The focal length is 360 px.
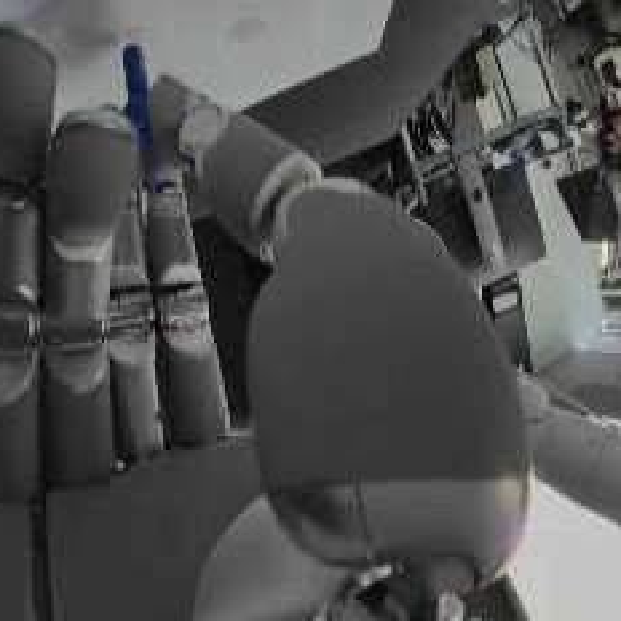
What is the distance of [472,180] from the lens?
50.57 inches

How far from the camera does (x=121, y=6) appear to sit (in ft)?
0.298

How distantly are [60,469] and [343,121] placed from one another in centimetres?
40.8

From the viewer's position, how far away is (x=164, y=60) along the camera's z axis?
5.28 inches

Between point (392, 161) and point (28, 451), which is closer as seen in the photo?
point (28, 451)

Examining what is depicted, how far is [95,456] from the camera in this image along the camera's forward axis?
0.249ft

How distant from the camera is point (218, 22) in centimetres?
12.7

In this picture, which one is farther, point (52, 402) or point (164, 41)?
point (164, 41)

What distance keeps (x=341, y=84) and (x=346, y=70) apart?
0.078ft

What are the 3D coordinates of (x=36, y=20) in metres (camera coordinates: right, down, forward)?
(-0.085, -0.073, 0.075)

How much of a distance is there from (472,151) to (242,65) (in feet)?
4.259

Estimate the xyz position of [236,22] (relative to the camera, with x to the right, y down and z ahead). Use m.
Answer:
(-0.028, -0.100, 0.133)

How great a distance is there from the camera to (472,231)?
135.9 centimetres

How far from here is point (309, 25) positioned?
0.532 ft

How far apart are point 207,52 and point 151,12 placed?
0.046 metres

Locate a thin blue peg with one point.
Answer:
(137, 86)

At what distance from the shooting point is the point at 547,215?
3211 millimetres

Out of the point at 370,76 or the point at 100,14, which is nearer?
the point at 100,14
